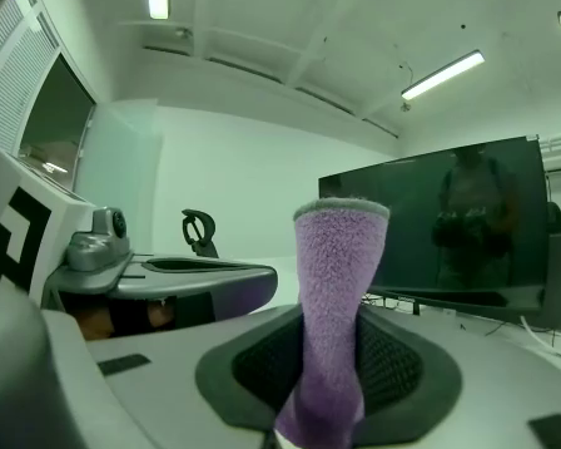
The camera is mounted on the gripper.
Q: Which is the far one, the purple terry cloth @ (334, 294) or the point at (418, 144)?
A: point at (418, 144)
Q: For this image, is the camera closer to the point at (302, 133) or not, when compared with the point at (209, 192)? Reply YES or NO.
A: NO
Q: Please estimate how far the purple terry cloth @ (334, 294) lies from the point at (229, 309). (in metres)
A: 0.06
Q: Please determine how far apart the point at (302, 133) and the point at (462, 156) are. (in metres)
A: 2.79
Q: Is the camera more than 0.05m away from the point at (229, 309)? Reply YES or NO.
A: YES
